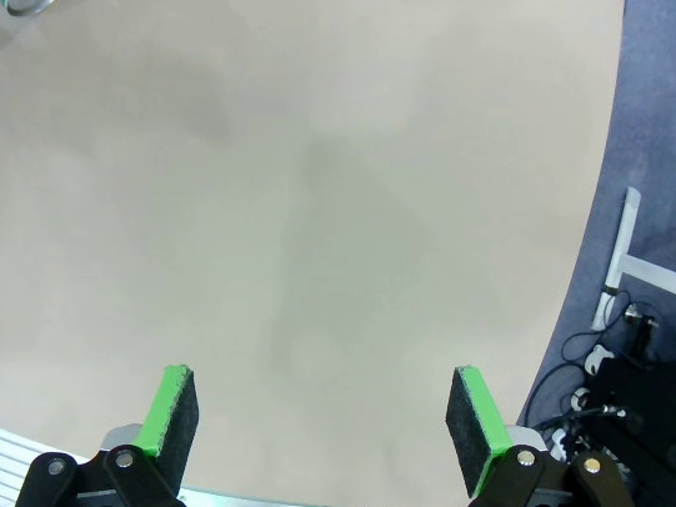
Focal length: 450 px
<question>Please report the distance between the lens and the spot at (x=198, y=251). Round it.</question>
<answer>12 inches.</answer>
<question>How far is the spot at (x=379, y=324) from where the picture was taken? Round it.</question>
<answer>13 inches.</answer>
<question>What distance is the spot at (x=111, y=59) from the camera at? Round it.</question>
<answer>10 inches.</answer>
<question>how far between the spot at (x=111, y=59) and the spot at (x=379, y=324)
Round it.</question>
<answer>11 inches.</answer>
